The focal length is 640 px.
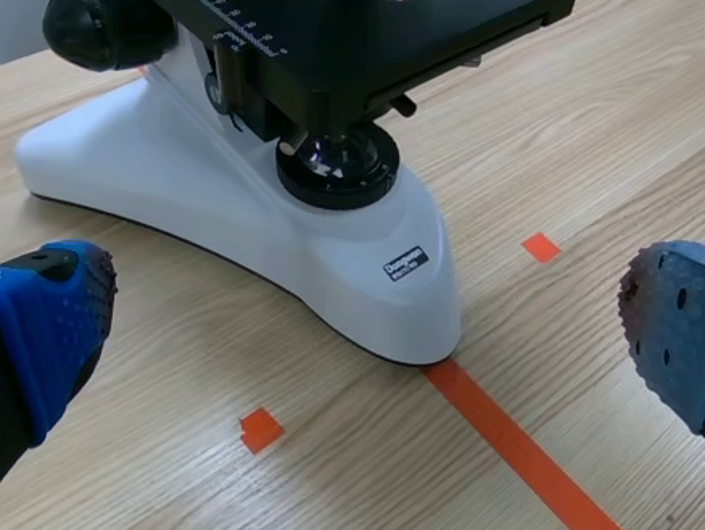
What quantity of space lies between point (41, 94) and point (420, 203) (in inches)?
13.02

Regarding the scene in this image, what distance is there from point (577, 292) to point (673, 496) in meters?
0.13

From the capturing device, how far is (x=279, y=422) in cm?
32.4

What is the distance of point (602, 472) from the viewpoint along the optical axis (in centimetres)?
32.1

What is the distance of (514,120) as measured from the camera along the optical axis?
19.65 inches

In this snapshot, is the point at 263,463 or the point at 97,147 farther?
the point at 97,147

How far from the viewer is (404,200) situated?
33.8 centimetres

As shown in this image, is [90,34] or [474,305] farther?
[474,305]

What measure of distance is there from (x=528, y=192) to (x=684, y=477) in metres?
0.21

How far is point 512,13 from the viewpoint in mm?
236

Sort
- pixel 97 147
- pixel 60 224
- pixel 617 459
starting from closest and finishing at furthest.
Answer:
pixel 617 459 → pixel 97 147 → pixel 60 224

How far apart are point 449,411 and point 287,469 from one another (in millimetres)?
90

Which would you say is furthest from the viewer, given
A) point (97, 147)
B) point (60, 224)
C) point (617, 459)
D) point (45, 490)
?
point (60, 224)

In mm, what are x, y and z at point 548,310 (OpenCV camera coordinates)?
(116, 27, 383)

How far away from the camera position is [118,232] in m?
0.40

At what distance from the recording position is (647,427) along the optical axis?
1.110ft

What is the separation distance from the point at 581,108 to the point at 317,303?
306mm

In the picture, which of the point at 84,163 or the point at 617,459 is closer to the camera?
the point at 617,459

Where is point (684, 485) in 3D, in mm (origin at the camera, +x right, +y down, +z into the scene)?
(165, 110, 319)

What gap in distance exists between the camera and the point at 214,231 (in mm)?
356

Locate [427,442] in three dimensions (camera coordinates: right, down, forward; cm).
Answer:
(3.8, 9.0, 32.4)

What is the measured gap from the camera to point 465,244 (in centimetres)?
41.2

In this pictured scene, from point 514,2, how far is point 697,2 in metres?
0.51
